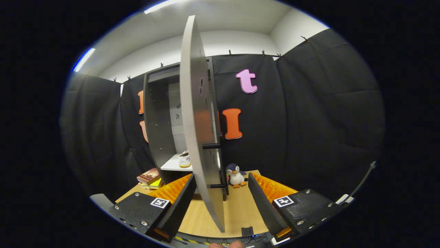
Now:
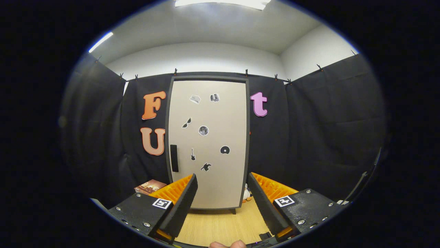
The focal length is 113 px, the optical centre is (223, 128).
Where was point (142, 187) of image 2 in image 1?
[143, 175]
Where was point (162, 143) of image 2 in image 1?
hidden
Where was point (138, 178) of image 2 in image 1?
[143, 167]
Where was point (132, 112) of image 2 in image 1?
[131, 109]
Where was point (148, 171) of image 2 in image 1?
[151, 160]
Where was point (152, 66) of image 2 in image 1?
[141, 64]
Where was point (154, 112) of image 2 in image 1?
hidden
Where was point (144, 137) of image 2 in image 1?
[144, 130]
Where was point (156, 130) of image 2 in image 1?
hidden
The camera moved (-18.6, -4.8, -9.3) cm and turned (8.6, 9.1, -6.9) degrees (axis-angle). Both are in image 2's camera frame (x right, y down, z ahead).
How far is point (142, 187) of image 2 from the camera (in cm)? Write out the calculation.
In image 1: (143, 175)
Lens distortion: too large to triangulate
Depth ~ 55.0 cm
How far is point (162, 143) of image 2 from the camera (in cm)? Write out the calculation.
In image 1: hidden, so can't triangulate
Depth ~ 86.7 cm
